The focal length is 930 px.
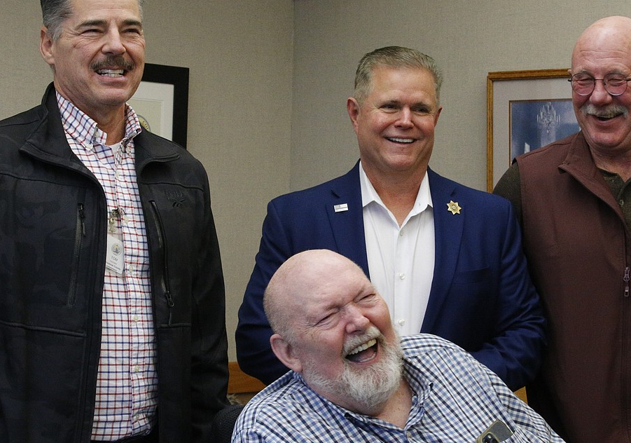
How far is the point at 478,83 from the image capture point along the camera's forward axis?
12.7 ft

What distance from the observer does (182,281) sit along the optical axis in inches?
86.8

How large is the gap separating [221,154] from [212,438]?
216 centimetres

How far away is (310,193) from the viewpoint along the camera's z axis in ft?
8.28

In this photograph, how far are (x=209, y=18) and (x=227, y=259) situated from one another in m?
1.06

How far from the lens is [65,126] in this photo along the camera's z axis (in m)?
2.15

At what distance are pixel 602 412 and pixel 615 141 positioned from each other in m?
0.68

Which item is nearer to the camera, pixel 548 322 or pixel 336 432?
pixel 336 432

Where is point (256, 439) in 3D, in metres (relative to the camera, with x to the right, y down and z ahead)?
(-0.12, 0.45, 1.90)

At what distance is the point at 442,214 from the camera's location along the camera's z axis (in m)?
2.46

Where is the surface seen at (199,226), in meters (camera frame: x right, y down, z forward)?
(-0.29, 0.01, 2.31)

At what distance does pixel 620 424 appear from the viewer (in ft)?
7.57

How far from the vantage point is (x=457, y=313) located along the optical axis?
2372 mm

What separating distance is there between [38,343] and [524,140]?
91.4 inches

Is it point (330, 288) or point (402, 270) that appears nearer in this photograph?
point (330, 288)

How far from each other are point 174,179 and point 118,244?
0.82 ft

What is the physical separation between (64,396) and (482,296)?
1.07 meters

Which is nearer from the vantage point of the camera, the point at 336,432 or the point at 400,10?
the point at 336,432

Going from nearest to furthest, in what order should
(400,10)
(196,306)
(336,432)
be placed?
(336,432) → (196,306) → (400,10)

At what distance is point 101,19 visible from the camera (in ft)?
6.94

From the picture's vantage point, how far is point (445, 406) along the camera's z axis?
2059 millimetres

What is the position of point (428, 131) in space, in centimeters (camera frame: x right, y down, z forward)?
(30, -24, 243)

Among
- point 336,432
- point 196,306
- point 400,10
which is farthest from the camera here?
point 400,10
